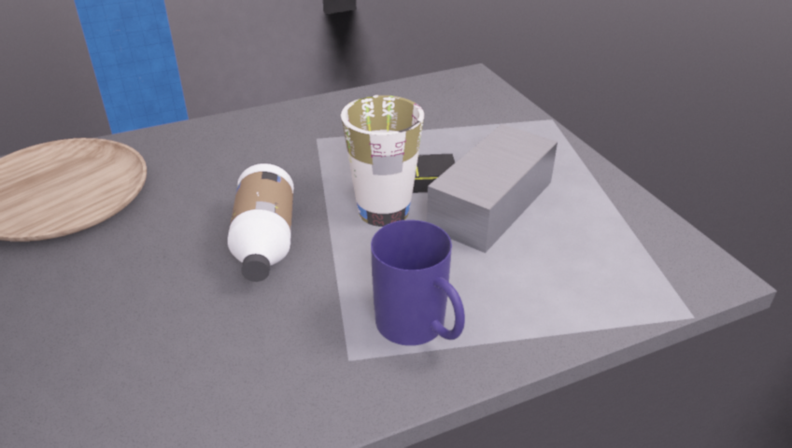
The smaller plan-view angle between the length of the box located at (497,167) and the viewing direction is 35°.
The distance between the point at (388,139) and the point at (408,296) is 0.200m.
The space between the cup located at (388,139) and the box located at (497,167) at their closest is 0.026m.
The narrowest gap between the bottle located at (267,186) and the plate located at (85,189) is 0.136m.
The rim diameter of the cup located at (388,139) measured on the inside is 0.087m.
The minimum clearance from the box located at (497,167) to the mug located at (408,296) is 0.104m.
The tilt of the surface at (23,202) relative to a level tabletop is 0°.
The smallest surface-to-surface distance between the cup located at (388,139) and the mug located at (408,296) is 0.114m.
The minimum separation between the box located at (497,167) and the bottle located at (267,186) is 0.165m.
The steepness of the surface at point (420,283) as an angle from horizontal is 90°.
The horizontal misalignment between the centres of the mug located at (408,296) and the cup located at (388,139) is 0.199m.
